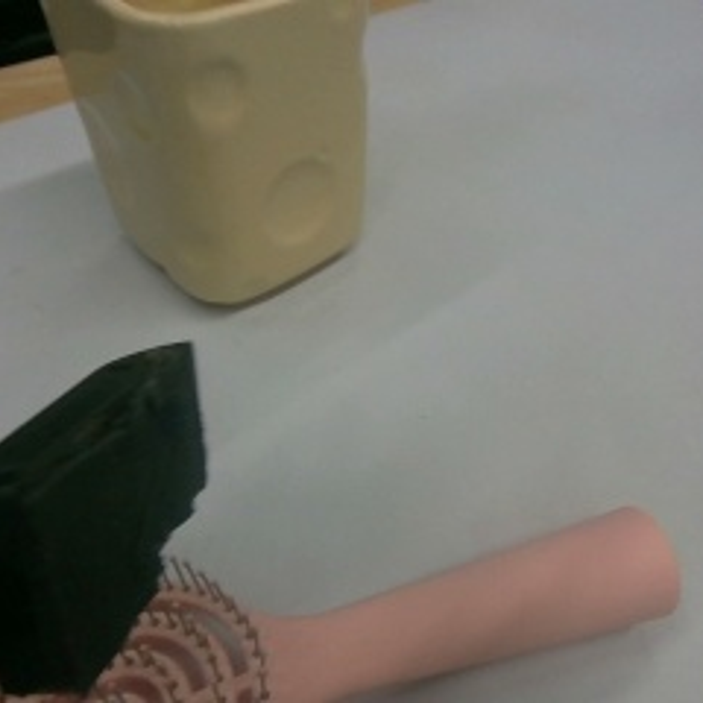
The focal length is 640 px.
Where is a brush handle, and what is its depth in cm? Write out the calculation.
Position in the image: (587, 578)
Endpoints: (268, 672), (673, 553)
Size in pixels = sqrt((673 - 268)^2 + (672 - 553)^2) = 422 px
Actual size ≈ 10.5 cm
Depth = focal length * actual size / size in pixels = 640 * 10.5 / 422 = 15.9 cm
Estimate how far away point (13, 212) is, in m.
0.272
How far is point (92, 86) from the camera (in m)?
0.198
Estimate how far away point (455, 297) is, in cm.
26.3
